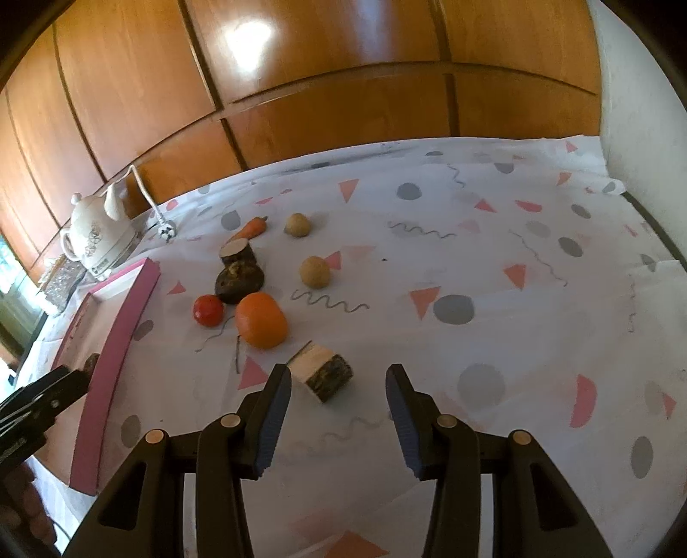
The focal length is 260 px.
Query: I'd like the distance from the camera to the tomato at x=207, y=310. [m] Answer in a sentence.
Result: Looking through the camera, the tomato at x=207, y=310 is about 0.202 m away.
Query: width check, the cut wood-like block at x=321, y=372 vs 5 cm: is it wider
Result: No
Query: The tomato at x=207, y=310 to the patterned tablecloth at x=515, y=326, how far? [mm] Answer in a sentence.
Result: Going straight from the tomato at x=207, y=310 to the patterned tablecloth at x=515, y=326 covers 236 mm.
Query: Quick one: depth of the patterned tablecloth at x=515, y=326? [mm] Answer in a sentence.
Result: The patterned tablecloth at x=515, y=326 lies at roughly 150 mm from the camera.
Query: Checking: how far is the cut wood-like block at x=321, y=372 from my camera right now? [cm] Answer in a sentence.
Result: The range from the camera to the cut wood-like block at x=321, y=372 is 13.4 cm.
